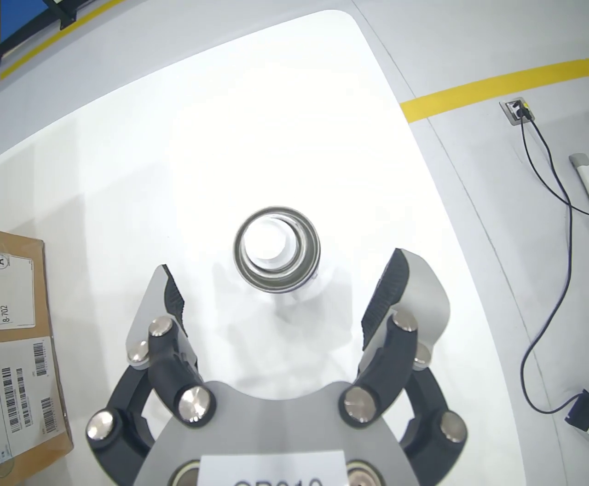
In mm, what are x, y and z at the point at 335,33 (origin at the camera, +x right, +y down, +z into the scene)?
(55, -236, 235)

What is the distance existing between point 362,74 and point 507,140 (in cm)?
100.9

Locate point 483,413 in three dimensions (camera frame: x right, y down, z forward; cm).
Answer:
(15.9, 13.9, 16.4)

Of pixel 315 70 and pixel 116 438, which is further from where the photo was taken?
pixel 315 70

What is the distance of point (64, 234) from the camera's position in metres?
0.241

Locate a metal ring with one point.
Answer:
(308, 251)

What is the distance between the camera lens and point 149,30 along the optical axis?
1.213m

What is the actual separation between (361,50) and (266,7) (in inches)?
55.73

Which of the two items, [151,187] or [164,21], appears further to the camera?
[164,21]

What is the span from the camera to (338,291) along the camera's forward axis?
195 millimetres

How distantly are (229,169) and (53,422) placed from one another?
30.3 centimetres

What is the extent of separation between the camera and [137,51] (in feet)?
3.913

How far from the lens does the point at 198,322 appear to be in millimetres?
207

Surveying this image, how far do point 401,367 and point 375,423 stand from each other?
1.6cm

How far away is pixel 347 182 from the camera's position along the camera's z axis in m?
0.207

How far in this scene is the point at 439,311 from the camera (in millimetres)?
75

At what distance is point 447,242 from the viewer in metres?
0.187

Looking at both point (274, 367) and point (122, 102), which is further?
point (122, 102)
